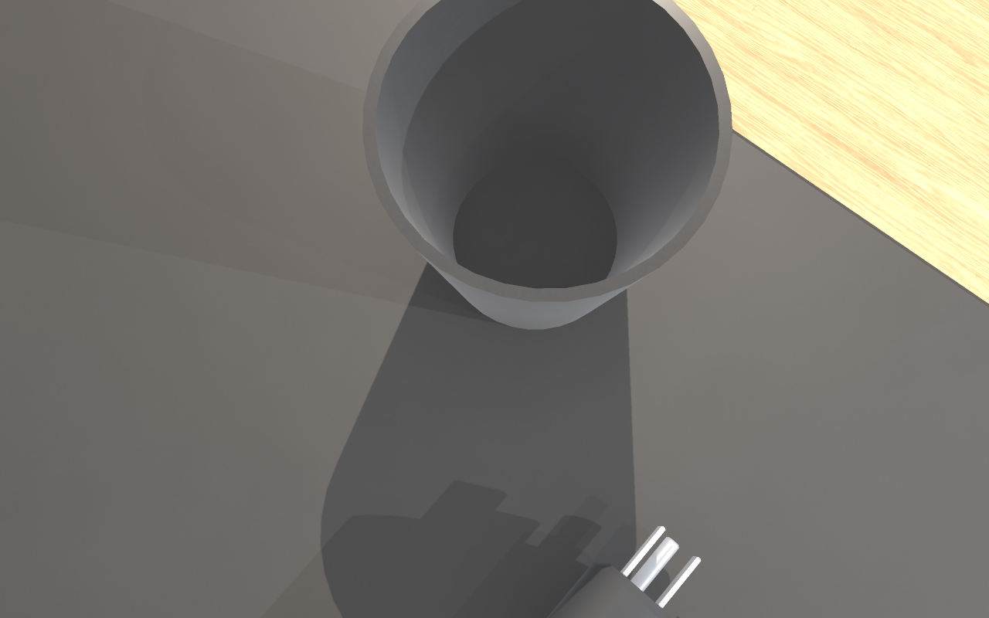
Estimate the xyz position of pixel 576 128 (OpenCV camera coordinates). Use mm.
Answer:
(25, -54, 301)

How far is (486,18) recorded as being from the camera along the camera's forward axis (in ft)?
0.815

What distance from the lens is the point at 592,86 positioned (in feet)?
0.909

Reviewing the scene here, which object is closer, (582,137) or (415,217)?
(415,217)

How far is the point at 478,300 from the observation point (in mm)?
258

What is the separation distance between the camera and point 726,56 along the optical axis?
111.1cm

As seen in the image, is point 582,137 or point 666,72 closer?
point 666,72

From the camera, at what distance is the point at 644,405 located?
313 millimetres

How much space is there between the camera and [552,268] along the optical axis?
318mm

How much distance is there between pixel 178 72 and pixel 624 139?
155mm

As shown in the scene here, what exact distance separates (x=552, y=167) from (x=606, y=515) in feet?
0.366

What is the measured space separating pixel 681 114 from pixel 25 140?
0.219m

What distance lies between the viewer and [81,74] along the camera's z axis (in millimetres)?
337

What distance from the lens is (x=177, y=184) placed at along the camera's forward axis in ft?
1.079

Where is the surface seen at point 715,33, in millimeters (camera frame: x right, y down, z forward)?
(246, -306, 1116)

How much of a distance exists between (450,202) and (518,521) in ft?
0.329

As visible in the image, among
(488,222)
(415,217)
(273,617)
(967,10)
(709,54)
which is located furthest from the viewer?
(967,10)

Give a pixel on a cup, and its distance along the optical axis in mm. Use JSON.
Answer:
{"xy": [546, 146], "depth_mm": 316}
